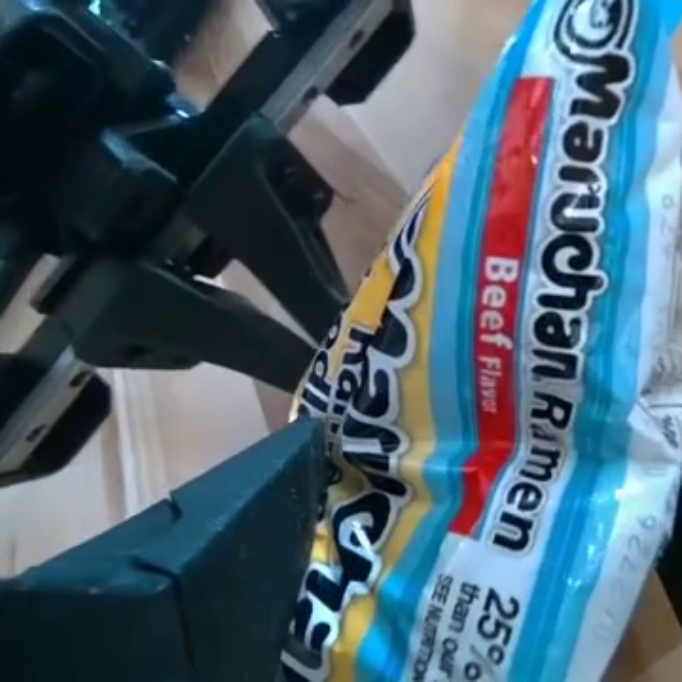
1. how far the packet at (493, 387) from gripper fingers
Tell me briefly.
The packet at (493, 387) sits 20mm from the gripper's fingertips.
